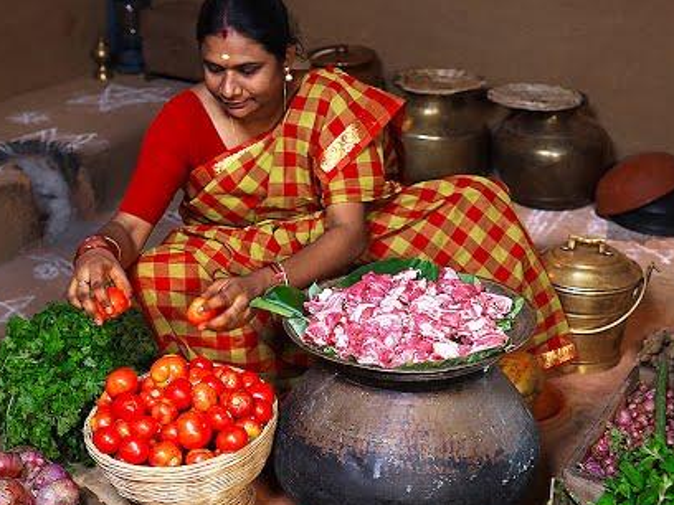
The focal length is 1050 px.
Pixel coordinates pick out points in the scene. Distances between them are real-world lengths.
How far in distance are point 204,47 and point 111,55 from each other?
3.11 metres

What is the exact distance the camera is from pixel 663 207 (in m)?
4.93

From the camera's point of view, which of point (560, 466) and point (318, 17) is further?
point (318, 17)

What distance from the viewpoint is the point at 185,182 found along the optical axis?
3.68 meters

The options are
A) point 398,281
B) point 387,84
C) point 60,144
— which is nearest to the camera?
point 398,281

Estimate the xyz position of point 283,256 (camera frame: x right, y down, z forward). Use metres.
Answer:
(-0.19, 0.01, 3.65)

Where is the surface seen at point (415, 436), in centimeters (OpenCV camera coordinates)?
(22, 51, 286)

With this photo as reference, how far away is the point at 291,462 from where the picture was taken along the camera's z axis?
3.03 meters

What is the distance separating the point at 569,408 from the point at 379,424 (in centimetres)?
134

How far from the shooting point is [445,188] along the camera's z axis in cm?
378

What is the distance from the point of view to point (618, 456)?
3.08 meters

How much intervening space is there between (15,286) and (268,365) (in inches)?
48.9

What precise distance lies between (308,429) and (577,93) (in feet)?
9.88

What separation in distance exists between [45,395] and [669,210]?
3.04 metres

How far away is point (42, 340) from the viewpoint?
11.3 feet

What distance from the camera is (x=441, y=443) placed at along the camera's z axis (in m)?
2.86

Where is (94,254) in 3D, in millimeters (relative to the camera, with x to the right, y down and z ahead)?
(-745, 8, 3257)

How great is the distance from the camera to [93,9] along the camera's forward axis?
6.16 m

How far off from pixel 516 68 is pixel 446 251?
7.59ft

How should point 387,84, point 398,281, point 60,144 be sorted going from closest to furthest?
point 398,281 → point 60,144 → point 387,84

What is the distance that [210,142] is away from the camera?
3.58m

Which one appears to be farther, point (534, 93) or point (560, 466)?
point (534, 93)

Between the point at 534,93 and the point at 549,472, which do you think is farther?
the point at 534,93
